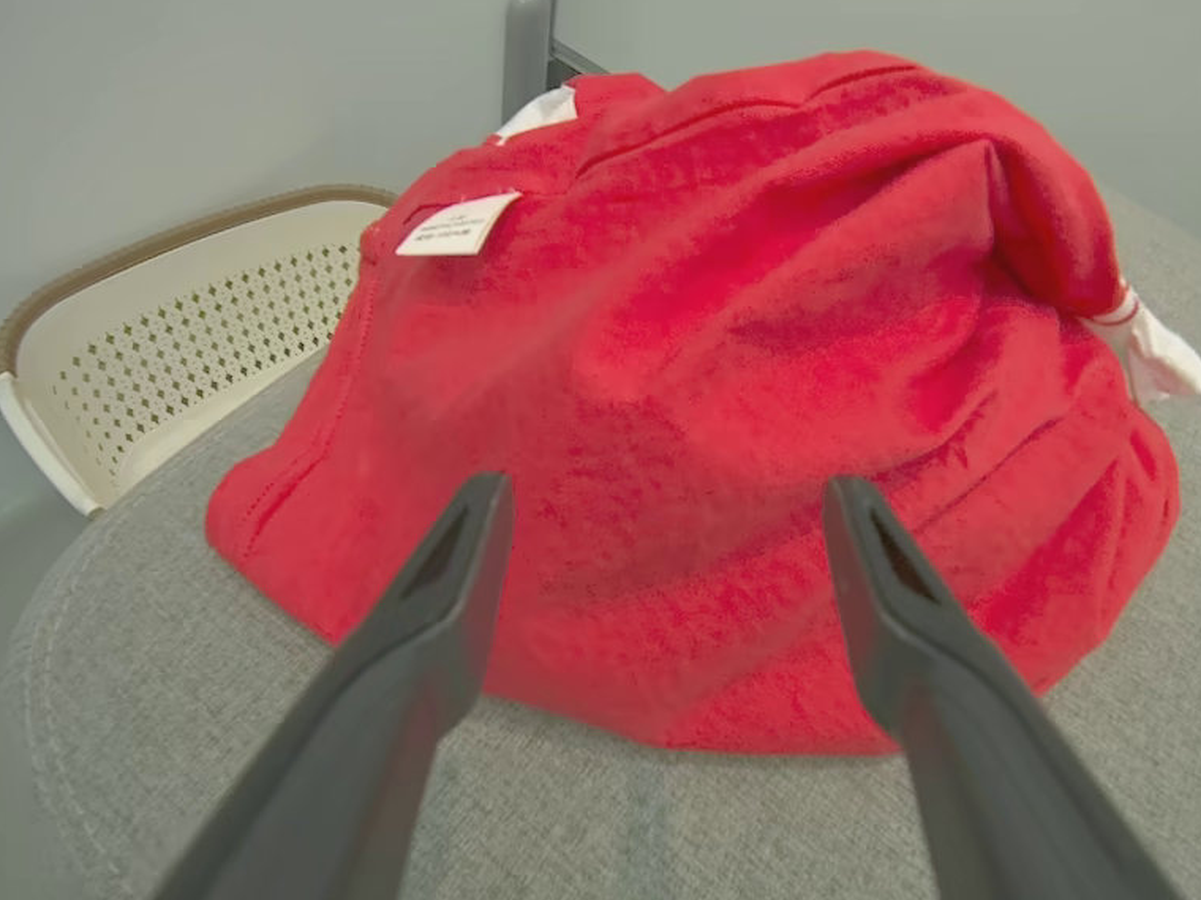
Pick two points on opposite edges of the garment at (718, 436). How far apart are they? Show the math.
Physical size: about 16.5 cm
Opposite edges: (619, 731), (847, 53)
Size in the image = sqrt((847 - 619)^2 + (731 - 53)^2) = 715 px
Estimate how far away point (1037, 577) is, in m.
0.182
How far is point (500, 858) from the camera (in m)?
0.170
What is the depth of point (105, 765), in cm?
18.4
